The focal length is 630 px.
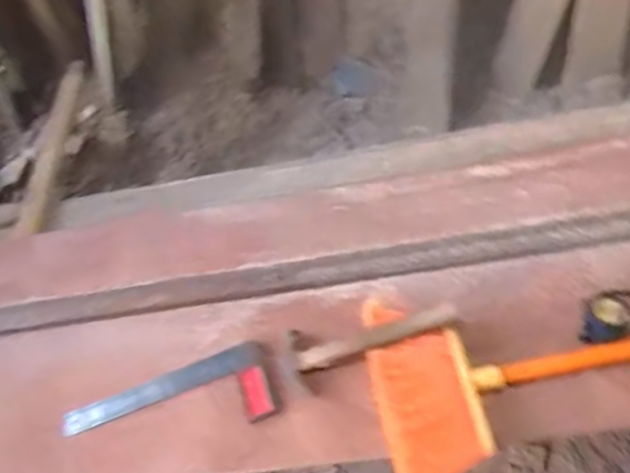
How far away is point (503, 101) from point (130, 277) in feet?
5.540

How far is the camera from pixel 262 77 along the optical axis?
8.462ft

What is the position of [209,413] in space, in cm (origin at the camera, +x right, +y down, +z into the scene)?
(-15.4, 25.8, 91.4)

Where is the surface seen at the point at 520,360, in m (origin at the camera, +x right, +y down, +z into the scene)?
(0.289, 0.173, 0.882)

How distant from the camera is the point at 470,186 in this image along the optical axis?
109.4 centimetres

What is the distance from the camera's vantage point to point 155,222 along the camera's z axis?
1.216m

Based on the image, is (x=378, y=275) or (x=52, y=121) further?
(x=52, y=121)

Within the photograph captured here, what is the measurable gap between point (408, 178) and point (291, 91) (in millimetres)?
1538

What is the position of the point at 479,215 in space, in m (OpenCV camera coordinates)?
(0.271, -0.034, 1.032)

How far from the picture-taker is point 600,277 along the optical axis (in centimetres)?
91.5

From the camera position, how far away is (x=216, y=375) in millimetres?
957

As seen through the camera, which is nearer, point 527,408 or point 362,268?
point 527,408

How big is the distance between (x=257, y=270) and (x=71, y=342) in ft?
1.086

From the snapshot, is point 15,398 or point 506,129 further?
point 506,129

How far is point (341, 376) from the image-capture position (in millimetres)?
887

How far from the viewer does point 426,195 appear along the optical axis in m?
1.089

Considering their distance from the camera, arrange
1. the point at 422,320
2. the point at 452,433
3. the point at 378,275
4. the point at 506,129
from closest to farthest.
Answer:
the point at 452,433 → the point at 422,320 → the point at 378,275 → the point at 506,129

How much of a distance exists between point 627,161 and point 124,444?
2.957 ft

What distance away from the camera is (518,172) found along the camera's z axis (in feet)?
3.573

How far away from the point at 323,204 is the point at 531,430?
0.485 meters

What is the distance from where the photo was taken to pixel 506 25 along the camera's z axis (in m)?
2.220

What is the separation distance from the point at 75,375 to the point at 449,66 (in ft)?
5.995

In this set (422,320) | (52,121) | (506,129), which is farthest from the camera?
(52,121)
